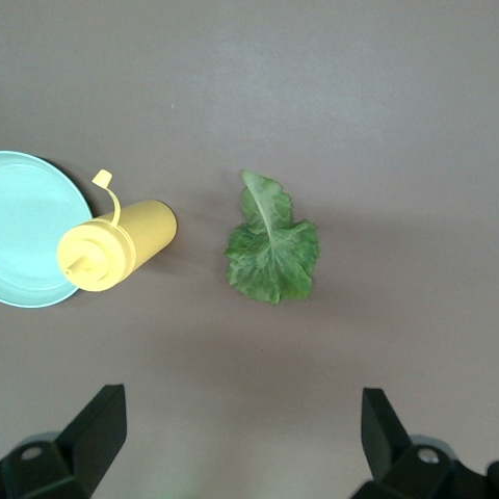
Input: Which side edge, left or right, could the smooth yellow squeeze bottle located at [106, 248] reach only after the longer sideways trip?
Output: right
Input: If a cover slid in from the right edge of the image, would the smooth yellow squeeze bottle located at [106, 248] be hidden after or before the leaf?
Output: after
